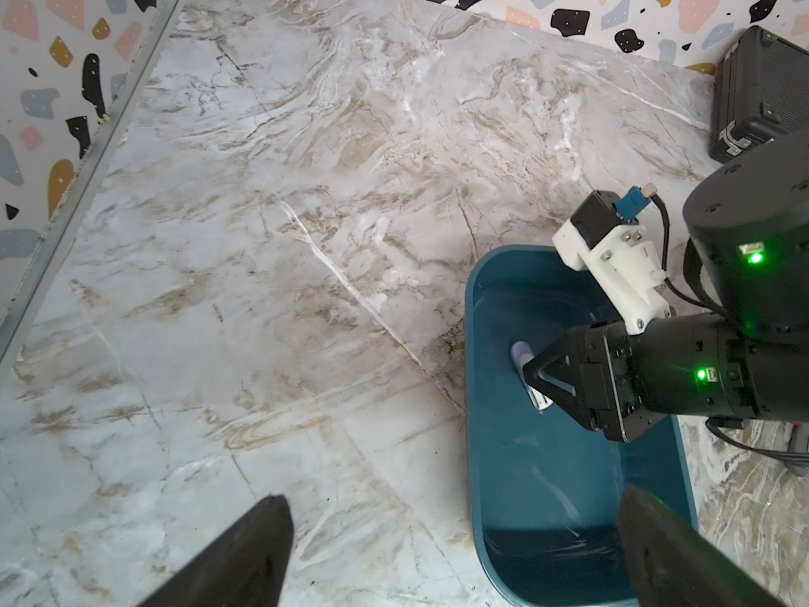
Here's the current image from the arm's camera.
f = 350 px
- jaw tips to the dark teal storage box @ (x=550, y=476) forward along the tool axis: 143 mm
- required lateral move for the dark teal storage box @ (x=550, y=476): right
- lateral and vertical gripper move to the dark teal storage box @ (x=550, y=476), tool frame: right by 79 mm and down by 166 mm
